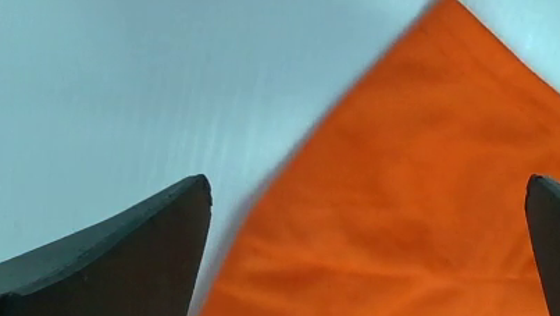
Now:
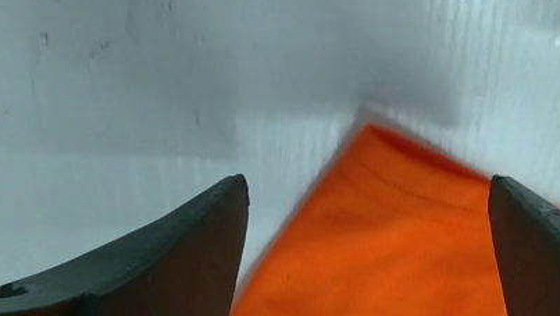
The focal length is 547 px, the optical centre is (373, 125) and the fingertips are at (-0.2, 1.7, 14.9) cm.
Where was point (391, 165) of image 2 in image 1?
[460, 27]
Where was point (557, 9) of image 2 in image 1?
out of view
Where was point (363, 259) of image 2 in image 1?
[420, 110]
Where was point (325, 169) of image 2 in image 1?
[410, 23]
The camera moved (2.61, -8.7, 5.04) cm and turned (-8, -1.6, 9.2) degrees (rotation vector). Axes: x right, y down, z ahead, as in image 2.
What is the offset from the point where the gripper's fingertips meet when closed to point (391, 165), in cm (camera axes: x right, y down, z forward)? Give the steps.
Same point in image 1: (460, 27)
Lens distortion: small
Corrected for the turn = (460, 27) rotated by (8, 1.6, -9.2) degrees = (455, -69)
Parallax in y = -69 - 165 = -234 px
Pixels from centre = -69 - 125 = -194 px
Depth = (focal length · move down - pixels from centre · move ahead) / parallax = (547 · (-8.7) - (-194) · 5.04) / (-234) = (-4758.9 - (-977.76)) / (-234) = -3781.14 / (-234) = 16.2 cm
Right of the camera = (x - centre x) · depth / focal length = (391 - 373) · 16.2 / 547 = 0.5 cm
Down from the camera = (y - centre y) · depth / focal length = (165 - 125) · 16.2 / 547 = 1.2 cm
From the fingertips = (right, down, depth) - fingertips = (0.5, 1.2, 16.2) - (-0.2, 1.7, 14.9) = (0.7, -0.5, 1.3) cm
Between the fingers? maybe
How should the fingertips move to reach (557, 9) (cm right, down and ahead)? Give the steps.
Same point in image 1: out of view, so can't triangulate
Depth by eye ≈ 15.3 cm
Right of the camera = (x - centre x) · depth / focal length = (557 - 373) · 15.3 / 547 = 5.1 cm
Down from the camera = (y - centre y) · depth / focal length = (9 - 125) · 15.3 / 547 = -3.2 cm
From the fingertips = (right, down, depth) - fingertips = (5.1, -3.2, 15.3) - (-0.2, 1.7, 14.9) = (5.3, -4.9, 0.4) cm
Between the fingers? no
